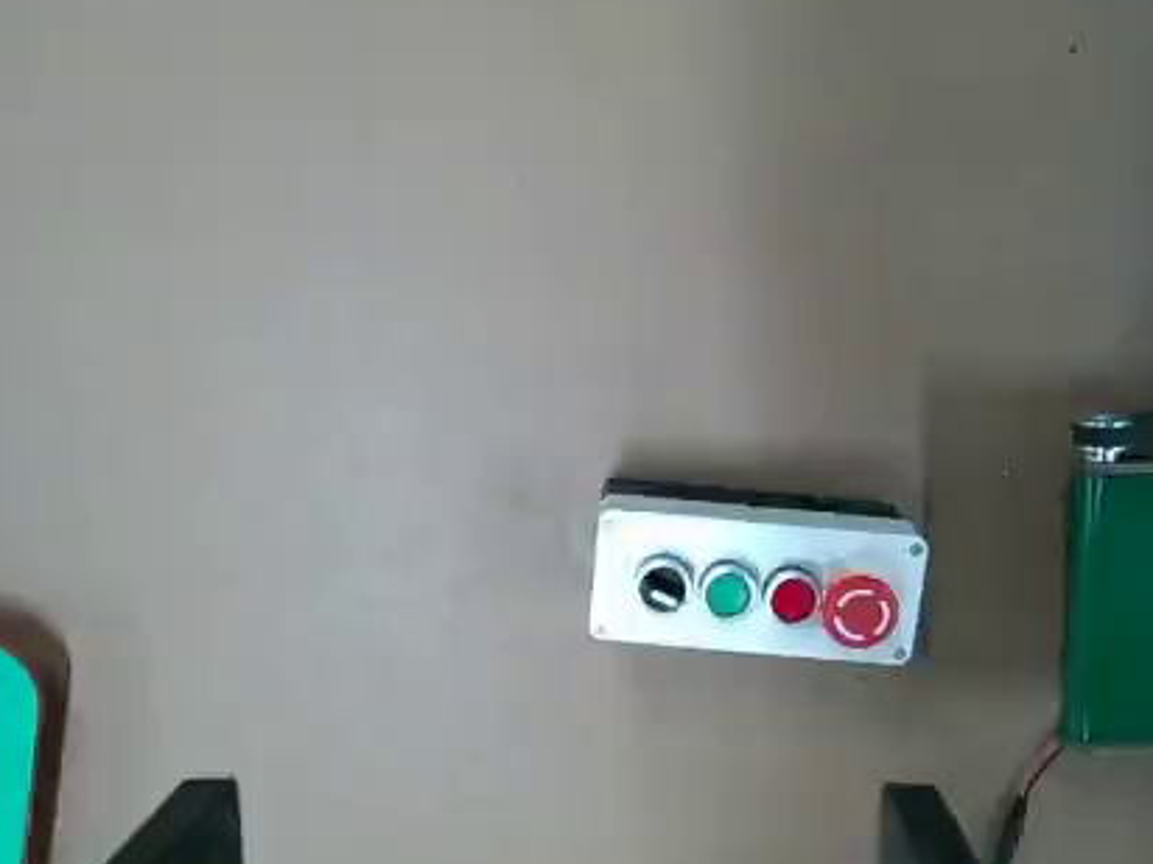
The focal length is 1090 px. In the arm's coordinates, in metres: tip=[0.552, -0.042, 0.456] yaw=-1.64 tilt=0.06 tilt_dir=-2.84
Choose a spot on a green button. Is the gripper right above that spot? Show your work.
Green button: pixel (729, 594)
Spot straight below the gripper: (605, 386)
Gap right in the image ≈ 0.063 m
Gap up in the image ≈ -0.096 m
Image right, in the arm's axes = (cos(yaw), sin(yaw)) = (cos(-1.64), sin(-1.64)) = (-0.069, -0.998)
Image up, in the arm's axes = (-sin(yaw), cos(yaw)) = (0.998, -0.069)
Move = gap right × image right + gap up × image up = 0.063 × (-0.069, -0.998) + (-0.096) × (0.998, -0.069) = (-0.100, -0.056) m
Target = tip + move = (0.552, -0.042) + (-0.100, -0.056) = (0.452, -0.098) m
Length of the move = √((-0.100)² + (-0.056)²) = 0.115 m
Lined up (within 0.02 m)? 0.115 ≥ 0.02, so no
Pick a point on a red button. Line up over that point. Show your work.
Red button: pixel (860, 613)
Spot straight below the gripper: (605, 386)
Gap right in the image ≈ 0.129 m
Gap up in the image ≈ -0.104 m
Image right, in the arm's axes = (cos(yaw), sin(yaw)) = (cos(-1.64), sin(-1.64)) = (-0.069, -0.998)
Image up, in the arm's axes = (-sin(yaw), cos(yaw)) = (0.998, -0.069)
Move = gap right × image right + gap up × image up = 0.129 × (-0.069, -0.998) + (-0.104) × (0.998, -0.069) = (-0.113, -0.122) m
Target = tip + move = (0.552, -0.042) + (-0.113, -0.122) = (0.439, -0.164) m
Length of the move = √((-0.113)² + (-0.122)²) = 0.166 m
Lined up to begin with (within 0.02 m)? 0.166 ≥ 0.02, so no
